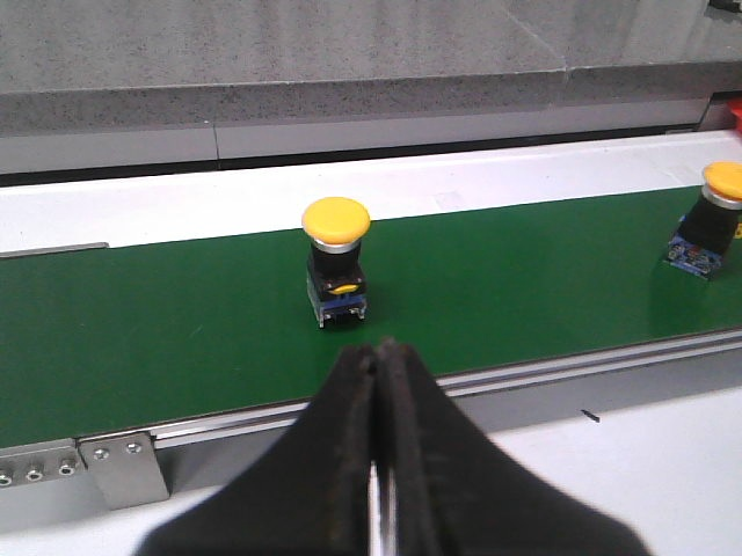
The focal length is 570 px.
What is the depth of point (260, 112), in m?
0.56
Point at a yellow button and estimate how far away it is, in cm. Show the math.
Location: (336, 220)
Edges: (303, 220), (369, 220)
Size in the image = 369 - 303 = 66 px
Actual size ≈ 3.6 cm
Depth = focal length * actual size / size in the image = 570 * 3.6 / 66 = 31.1 cm
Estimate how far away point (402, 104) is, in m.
0.58
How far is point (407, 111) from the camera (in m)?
0.59
